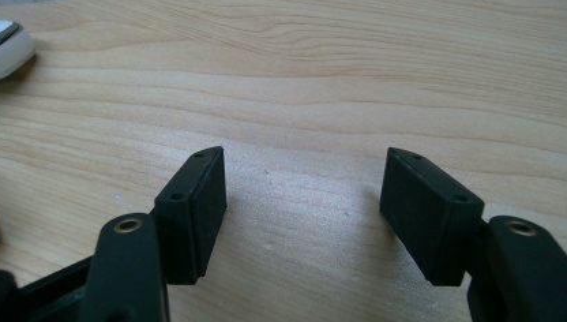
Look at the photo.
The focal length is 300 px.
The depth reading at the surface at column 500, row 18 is 16.3 cm.
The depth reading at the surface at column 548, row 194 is 11.3 cm.
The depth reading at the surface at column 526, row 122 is 12.9 cm.
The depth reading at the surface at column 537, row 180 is 11.6 cm.
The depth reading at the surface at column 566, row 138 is 12.6 cm.
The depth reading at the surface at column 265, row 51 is 14.6 cm.
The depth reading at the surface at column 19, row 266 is 9.5 cm.
